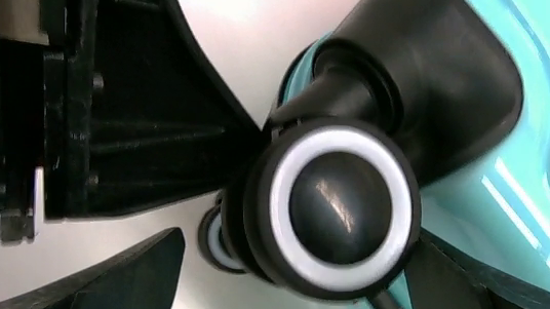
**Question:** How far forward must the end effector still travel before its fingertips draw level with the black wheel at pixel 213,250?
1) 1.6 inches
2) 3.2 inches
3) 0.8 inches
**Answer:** 2

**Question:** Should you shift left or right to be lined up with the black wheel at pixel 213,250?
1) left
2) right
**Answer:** 1

